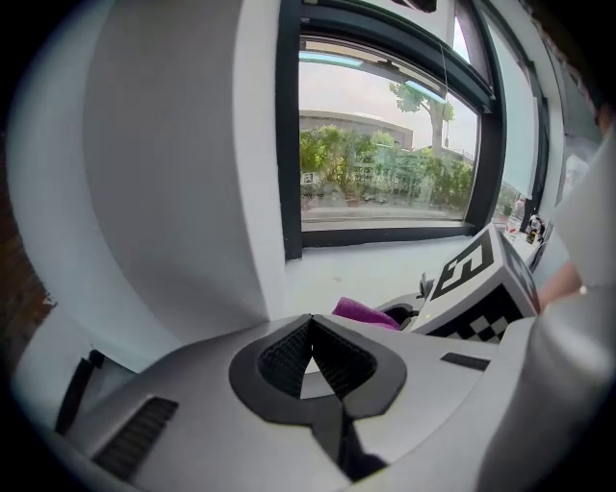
Q: Please tell me the depth of the spot at pixel x=287, y=135 as seen from the camera.
A: 8.6 inches from the camera.
Q: Depth-wise, the spot at pixel x=397, y=269 or the spot at pixel x=384, y=233: which comes first?
A: The nearer one is the spot at pixel x=397, y=269.
Q: What is the depth value of the spot at pixel x=295, y=247?
A: Its depth is about 13.0 inches.
